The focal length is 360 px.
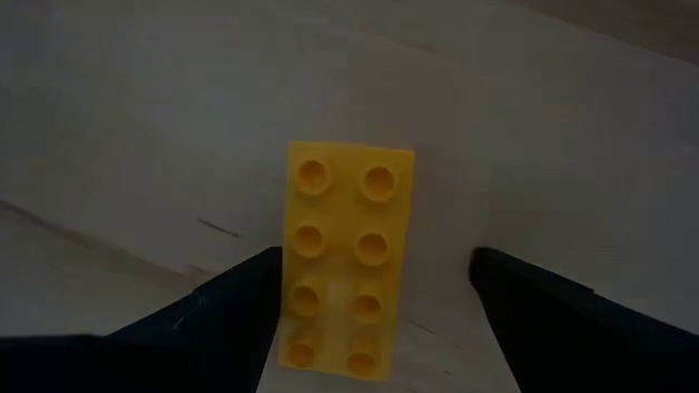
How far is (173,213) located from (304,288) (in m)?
0.054

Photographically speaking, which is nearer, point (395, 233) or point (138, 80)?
point (395, 233)

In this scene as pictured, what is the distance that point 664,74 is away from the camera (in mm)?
90

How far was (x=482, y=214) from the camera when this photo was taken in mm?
103

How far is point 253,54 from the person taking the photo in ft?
0.336

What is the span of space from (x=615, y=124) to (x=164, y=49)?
5.02 inches

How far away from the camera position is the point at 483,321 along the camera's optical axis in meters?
0.109

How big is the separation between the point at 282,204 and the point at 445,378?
2.98 inches

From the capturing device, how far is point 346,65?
0.100 meters

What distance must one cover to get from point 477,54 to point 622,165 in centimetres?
4.9

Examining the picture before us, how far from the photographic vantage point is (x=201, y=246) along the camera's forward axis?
0.382 ft

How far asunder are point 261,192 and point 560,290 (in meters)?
0.082

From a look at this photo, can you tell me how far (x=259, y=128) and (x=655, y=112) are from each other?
0.350 feet

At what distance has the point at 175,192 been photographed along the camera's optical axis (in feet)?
0.374

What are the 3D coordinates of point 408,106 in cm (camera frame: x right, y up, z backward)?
(1.6, 2.5, -10.0)

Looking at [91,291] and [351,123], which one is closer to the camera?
[351,123]

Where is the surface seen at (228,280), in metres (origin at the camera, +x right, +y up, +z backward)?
(-0.027, -0.019, -0.081)

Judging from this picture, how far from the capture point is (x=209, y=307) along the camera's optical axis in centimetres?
6.8

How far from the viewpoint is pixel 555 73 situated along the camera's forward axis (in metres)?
0.093

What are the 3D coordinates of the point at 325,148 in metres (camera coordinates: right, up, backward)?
(-0.006, 0.011, -0.085)

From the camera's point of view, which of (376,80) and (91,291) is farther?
(91,291)
